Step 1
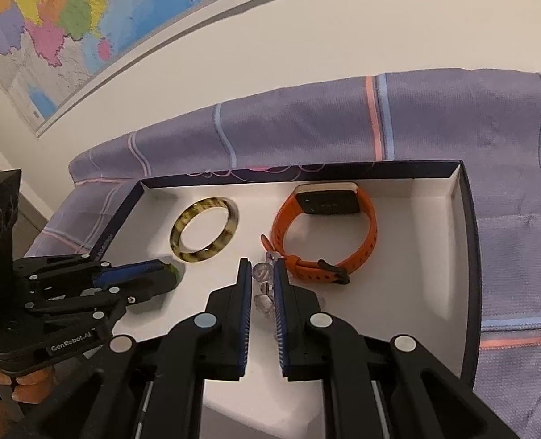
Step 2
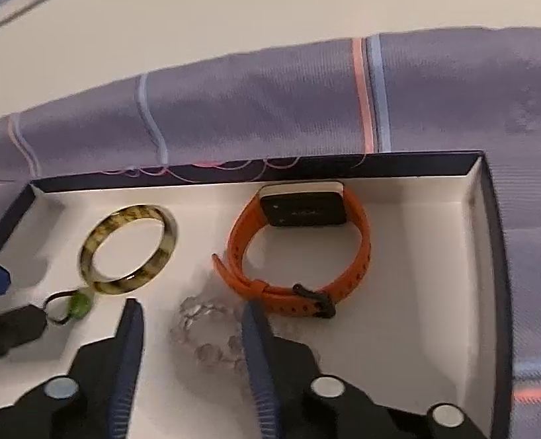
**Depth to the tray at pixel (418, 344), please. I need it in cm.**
Approximately 15.2 cm.

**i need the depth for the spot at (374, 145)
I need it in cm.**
Approximately 26.9 cm.

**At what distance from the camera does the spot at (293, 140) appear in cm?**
Approximately 28.0 cm.

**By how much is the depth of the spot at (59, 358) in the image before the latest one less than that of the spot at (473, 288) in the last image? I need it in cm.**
6.1 cm.

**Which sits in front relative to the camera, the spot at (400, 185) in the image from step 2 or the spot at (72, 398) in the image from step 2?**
The spot at (72, 398) in the image from step 2.

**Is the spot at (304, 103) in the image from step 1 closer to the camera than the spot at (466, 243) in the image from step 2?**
No.

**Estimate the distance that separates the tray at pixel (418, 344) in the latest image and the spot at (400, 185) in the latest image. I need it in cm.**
Approximately 7.6 cm.

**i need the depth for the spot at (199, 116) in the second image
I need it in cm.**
Approximately 28.8 cm.

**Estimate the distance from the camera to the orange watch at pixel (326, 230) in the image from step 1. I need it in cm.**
Approximately 17.8 cm.

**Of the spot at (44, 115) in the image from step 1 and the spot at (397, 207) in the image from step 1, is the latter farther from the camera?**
No.

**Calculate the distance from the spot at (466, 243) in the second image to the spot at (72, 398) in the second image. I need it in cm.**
Approximately 16.9 cm.

